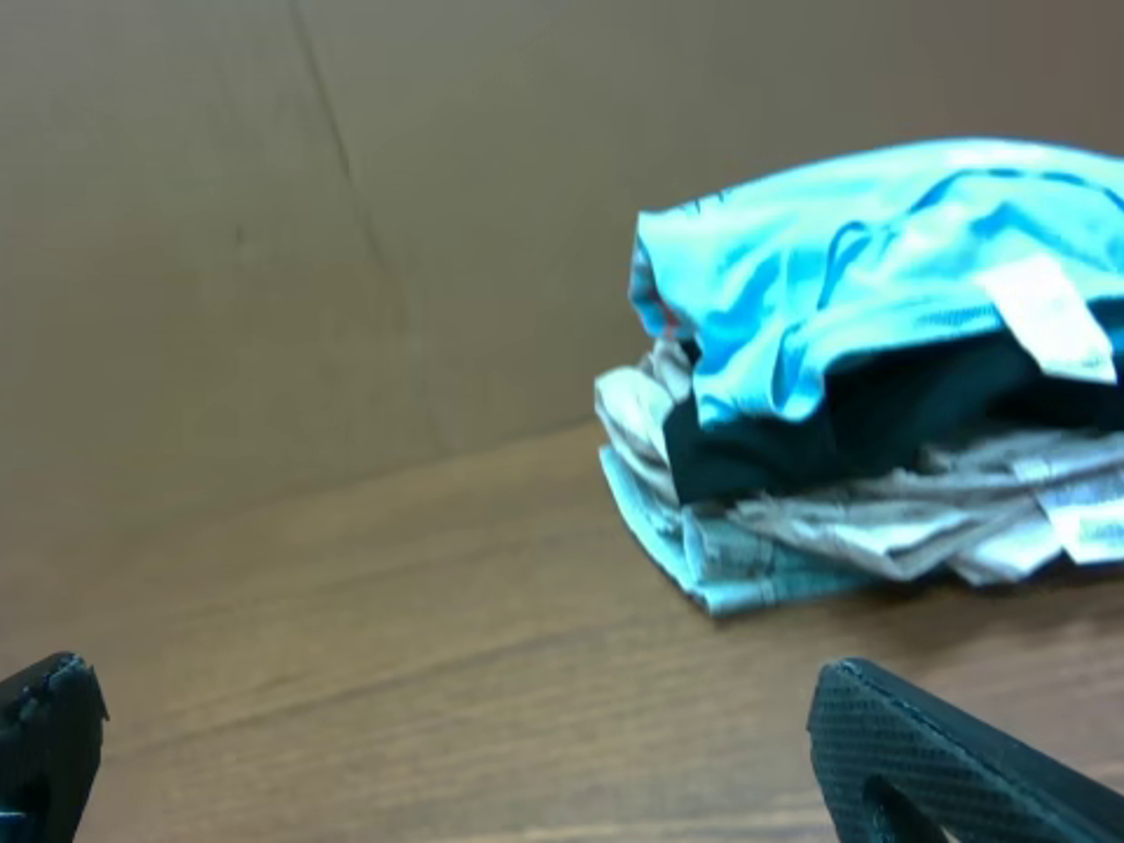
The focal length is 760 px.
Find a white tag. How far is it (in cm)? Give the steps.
Location: (1036, 296)
Edge pixels: (1012, 264), (1091, 380)
Apparent size = sqrt((1091 - 1012)^2 + (380 - 264)^2) = 140 px
Physical size ≈ 5.4 cm
Distance from the camera = focal length * physical size / apparent size = 760 * 5.4 / 140 = 29.3 cm
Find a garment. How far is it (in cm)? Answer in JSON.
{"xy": [806, 270], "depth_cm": 33.3}
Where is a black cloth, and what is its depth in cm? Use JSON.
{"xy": [921, 394], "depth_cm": 30.1}
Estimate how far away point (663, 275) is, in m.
0.379
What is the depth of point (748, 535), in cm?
35.9
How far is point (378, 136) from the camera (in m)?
0.542
